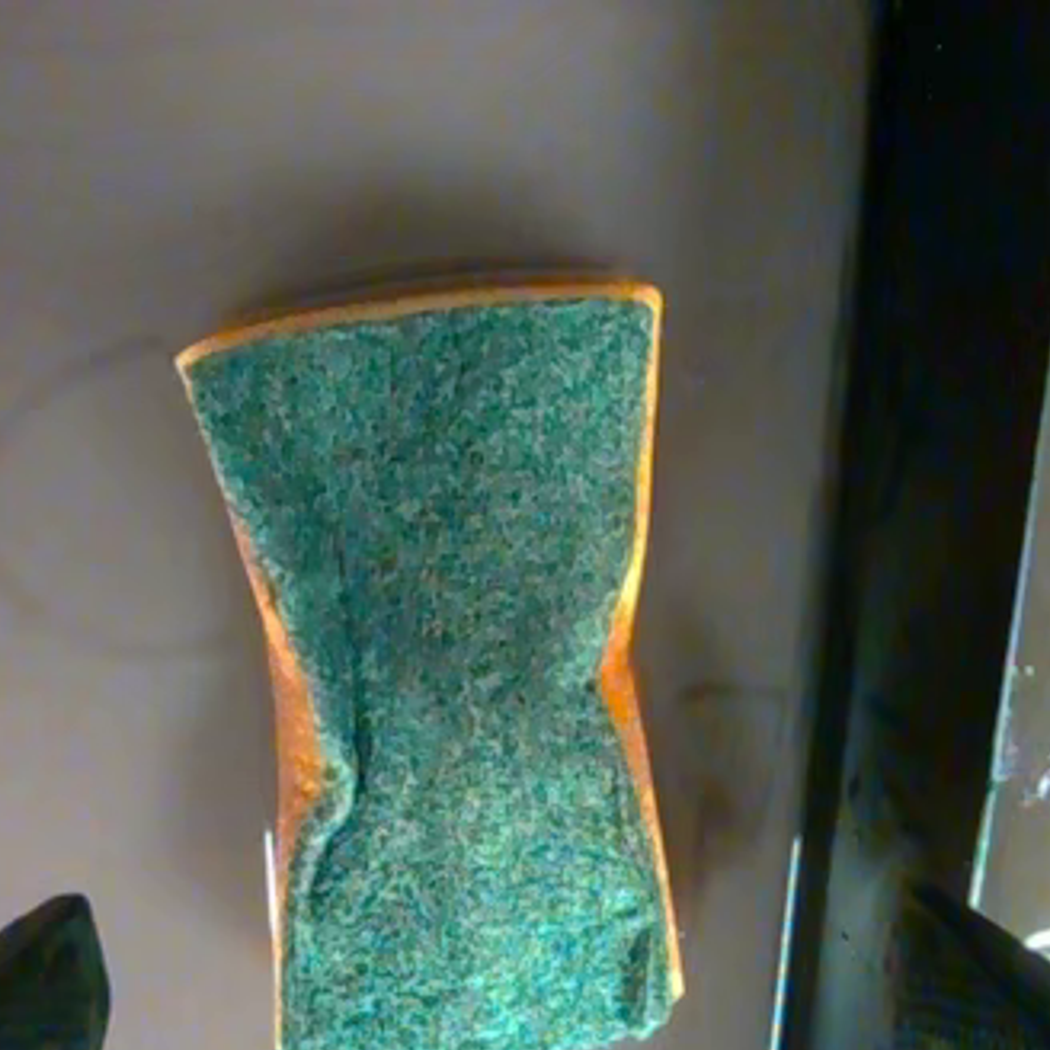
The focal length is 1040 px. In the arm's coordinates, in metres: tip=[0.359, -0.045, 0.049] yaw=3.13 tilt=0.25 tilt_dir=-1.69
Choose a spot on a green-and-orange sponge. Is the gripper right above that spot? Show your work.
Green-and-orange sponge: pixel (452, 677)
Where the gripper would land: (489, 811)
Offset right in the image ≈ -0.004 m
Offset up in the image ≈ 0.016 m
Image right, in the arm's axes = (cos(yaw), sin(yaw)) = (cos(3.13), sin(3.13)) = (-1.000, 0.012)
Image up, in the arm's axes = (-sin(yaw), cos(yaw)) = (-0.012, -1.000)
Move = offset right * image right + offset up * image up = -0.004 * (-1.000, 0.012) + 0.016 * (-0.012, -1.000) = (0.004, -0.016) m
New position = tip + move = (0.359, -0.045) + (0.004, -0.016) = (0.363, -0.061) m
Length of the move = sqrt(0.004^2 + (-0.016)^2) = 0.016 m
Lined up (within 0.02 m)? 0.016 < 0.02, so yes
